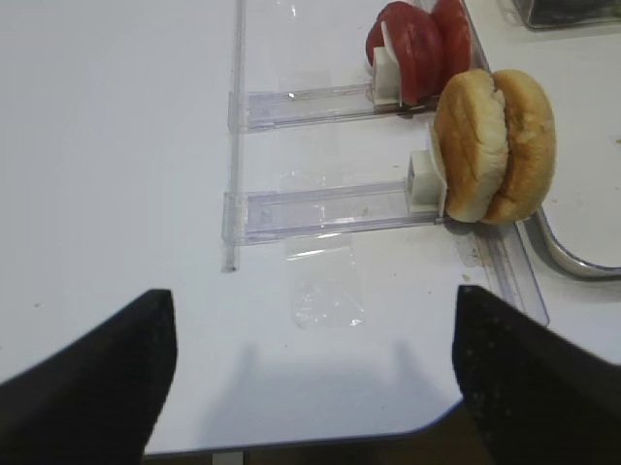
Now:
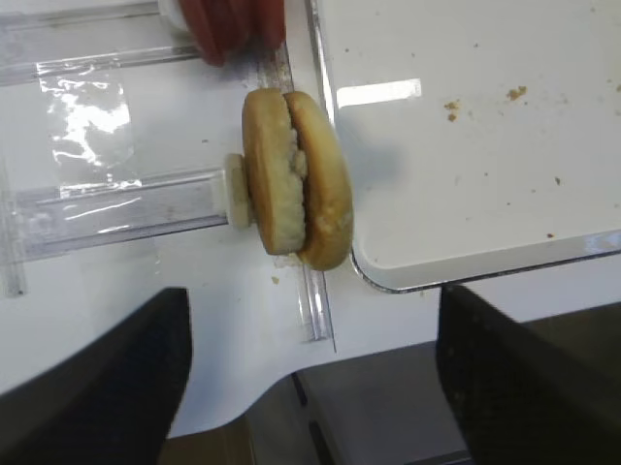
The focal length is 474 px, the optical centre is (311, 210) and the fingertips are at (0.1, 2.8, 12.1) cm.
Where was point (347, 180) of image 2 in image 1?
[545, 96]
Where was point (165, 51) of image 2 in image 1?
[368, 110]
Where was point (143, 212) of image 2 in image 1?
[343, 212]
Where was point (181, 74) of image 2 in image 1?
[380, 126]
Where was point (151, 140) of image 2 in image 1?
[353, 165]
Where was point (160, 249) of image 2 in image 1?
[355, 244]
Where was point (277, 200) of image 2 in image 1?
[482, 115]
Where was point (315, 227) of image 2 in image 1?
[517, 146]
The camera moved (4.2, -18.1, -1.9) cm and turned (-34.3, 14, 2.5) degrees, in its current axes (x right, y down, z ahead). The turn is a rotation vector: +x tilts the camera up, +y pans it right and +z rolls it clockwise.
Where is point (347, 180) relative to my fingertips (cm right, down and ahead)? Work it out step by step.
Match in image 1: (545, 96)
Lens distortion: small
Without the rotation = (545, 96) rotated by (34.3, -14, -2.5) degrees = (463, -287)
Shift in y = -287 - 180 = -467 px
Pixels from centre = -287 - 210 = -497 px
Depth = (focal length * move down - pixels from centre * move ahead) / shift = (474 * (-18.1) - (-497) * (-1.9)) / (-467) = (-8579.4 - 944.3) / (-467) = -9523.7 / (-467) = 20.4 cm
Right of the camera = (x - centre x) * depth / focal length = (347 - 311) * 20.4 / 474 = 1.5 cm
Down from the camera = (y - centre y) * depth / focal length = (180 - 210) * 20.4 / 474 = -1.3 cm
From the fingertips = (right, down, depth) - fingertips = (1.5, -1.3, 20.4) - (0.1, 2.8, 12.1) = (1.4, -4.1, 8.3) cm
Between the fingers? no
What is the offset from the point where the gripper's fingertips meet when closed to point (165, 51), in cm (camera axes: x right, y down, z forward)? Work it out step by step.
Match in image 1: (368, 110)
Lens distortion: small
Without the rotation = (368, 110) rotated by (34.3, -14, -2.5) degrees = (232, -287)
Shift in y = -287 - 51 = -338 px
Pixels from centre = -287 - 210 = -497 px
Depth = (focal length * move down - pixels from centre * move ahead) / shift = (474 * (-18.1) - (-497) * (-1.9)) / (-338) = (-8579.4 - 944.3) / (-338) = -9523.7 / (-338) = 28.2 cm
Right of the camera = (x - centre x) * depth / focal length = (165 - 311) * 28.2 / 474 = -8.7 cm
Down from the camera = (y - centre y) * depth / focal length = (51 - 210) * 28.2 / 474 = -9.5 cm
From the fingertips = (right, down, depth) - fingertips = (-8.7, -9.5, 28.2) - (0.1, 2.8, 12.1) = (-8.8, -12.3, 16.1) cm
Between the fingers? no
